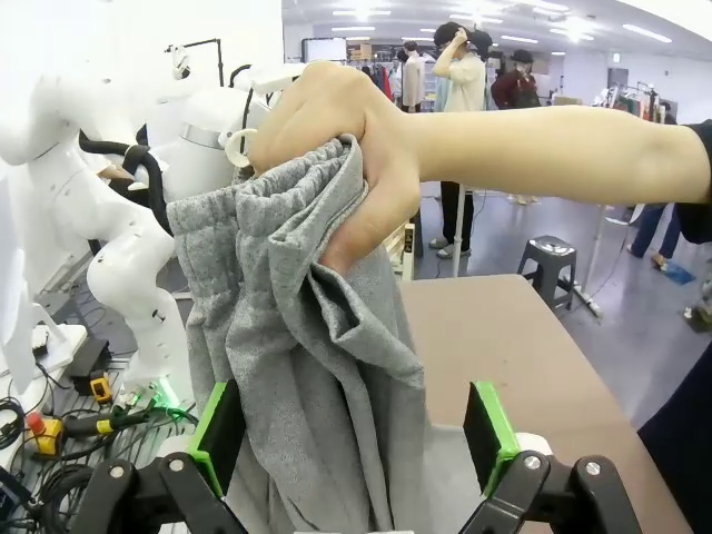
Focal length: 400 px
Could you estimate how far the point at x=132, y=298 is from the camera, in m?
0.630
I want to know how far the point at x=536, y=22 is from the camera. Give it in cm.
508.7
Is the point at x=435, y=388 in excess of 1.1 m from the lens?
No
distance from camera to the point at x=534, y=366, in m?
0.679
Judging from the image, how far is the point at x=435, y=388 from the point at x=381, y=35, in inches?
244.4
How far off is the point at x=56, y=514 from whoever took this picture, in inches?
19.3
